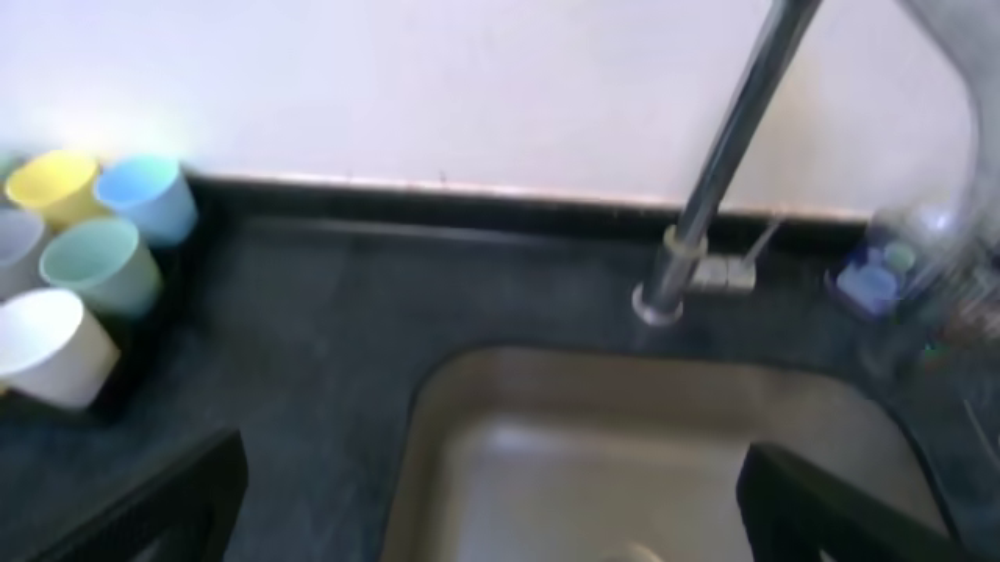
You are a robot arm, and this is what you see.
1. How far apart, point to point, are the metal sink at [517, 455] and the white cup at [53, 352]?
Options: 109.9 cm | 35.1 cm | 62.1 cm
35.1 cm
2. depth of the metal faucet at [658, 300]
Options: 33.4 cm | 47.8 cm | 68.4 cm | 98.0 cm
47.8 cm
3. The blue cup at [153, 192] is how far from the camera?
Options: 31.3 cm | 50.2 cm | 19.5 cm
50.2 cm
